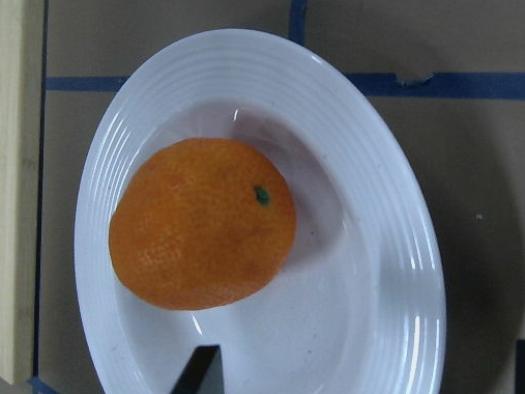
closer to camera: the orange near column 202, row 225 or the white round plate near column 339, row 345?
Of the two, the orange near column 202, row 225 and the white round plate near column 339, row 345, the one nearest the camera is the orange.

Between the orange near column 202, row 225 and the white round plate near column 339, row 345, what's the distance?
The orange near column 202, row 225 and the white round plate near column 339, row 345 sit about 8.0 cm from each other.

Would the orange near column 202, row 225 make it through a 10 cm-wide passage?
yes

